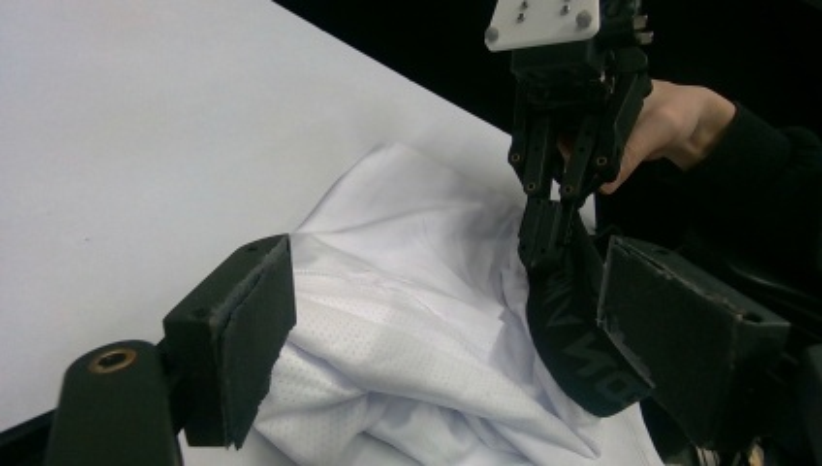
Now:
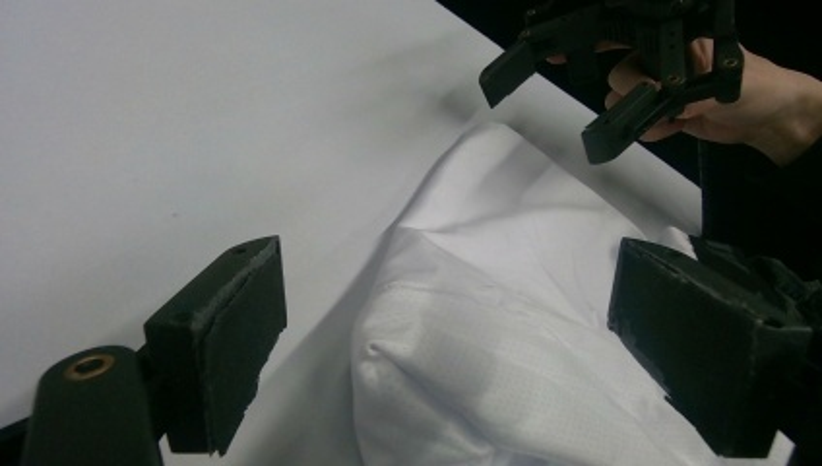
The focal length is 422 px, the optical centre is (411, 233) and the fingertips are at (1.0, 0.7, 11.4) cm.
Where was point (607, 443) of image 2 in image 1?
[460, 379]
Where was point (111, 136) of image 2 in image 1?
[26, 179]
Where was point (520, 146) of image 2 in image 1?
[416, 161]
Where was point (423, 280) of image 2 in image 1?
[302, 267]
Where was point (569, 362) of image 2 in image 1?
[432, 322]
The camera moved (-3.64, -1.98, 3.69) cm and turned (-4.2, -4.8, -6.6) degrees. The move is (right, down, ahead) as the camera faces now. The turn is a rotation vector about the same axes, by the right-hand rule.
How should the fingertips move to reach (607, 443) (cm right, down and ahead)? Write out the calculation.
In image 1: (460, 379)
Lens distortion: small
Corrected for the turn = (460, 379) rotated by (4.2, 4.8, 6.6) degrees = (479, 353)
Parallax in x = 479 - 607 = -128 px
Pixels from centre = 479 - 411 = 68 px
Depth = (focal length · move right - pixels from centre · move ahead) / parallax = (422 · (-3.64) - 68 · 3.69) / (-128) = (-1536.08 - 250.92) / (-128) = -1787 / (-128) = 14.0 cm
Right of the camera = (x - centre x) · depth / focal length = (607 - 411) · 14.0 / 422 = 6.5 cm
Down from the camera = (y - centre y) · depth / focal length = (443 - 233) · 14.0 / 422 = 7.0 cm
Offset = (right, down, depth) - fingertips = (6.5, 7.0, 14.0) - (1.0, 0.7, 11.4) = (5.5, 6.3, 2.6) cm
If I closed now, would that point be between the fingertips? no
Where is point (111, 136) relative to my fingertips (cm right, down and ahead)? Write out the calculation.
In image 1: (26, 179)
Lens distortion: small
Corrected for the turn = (26, 179) rotated by (4.2, 4.8, 6.6) degrees = (91, 112)
Parallax in y = 112 - 136 = -24 px
Pixels from centre = 112 - 233 = -121 px
Depth = (focal length · move down - pixels from centre · move ahead) / parallax = (422 · (-1.98) - (-121) · 3.69) / (-24) = (-835.56 - (-446.49)) / (-24) = -389.07 / (-24) = 16.2 cm
Right of the camera = (x - centre x) · depth / focal length = (111 - 411) · 16.2 / 422 = -11.5 cm
Down from the camera = (y - centre y) · depth / focal length = (136 - 233) · 16.2 / 422 = -3.7 cm
Offset = (right, down, depth) - fingertips = (-11.5, -3.7, 16.2) - (1.0, 0.7, 11.4) = (-12.5, -4.4, 4.8) cm
If I closed now, would that point be between the fingertips? no
